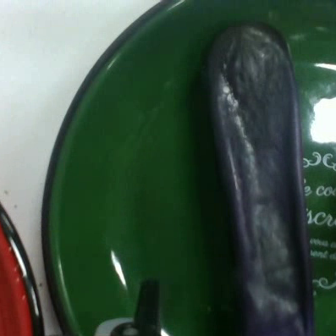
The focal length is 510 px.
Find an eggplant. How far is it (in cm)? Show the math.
Position in the image: (262, 195)
Edge pixels: (229, 204), (303, 196)
Span in pixels = sqrt((303 - 229)^2 + (204 - 196)^2) = 74 px
True span ≈ 3.0 cm
Distance from the camera = focal length * true span / span in pixels = 510 * 3.0 / 74 = 20.7 cm
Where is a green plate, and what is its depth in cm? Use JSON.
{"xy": [128, 195], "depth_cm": 23.4}
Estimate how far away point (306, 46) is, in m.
0.247
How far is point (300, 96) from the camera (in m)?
0.246
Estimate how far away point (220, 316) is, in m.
0.231
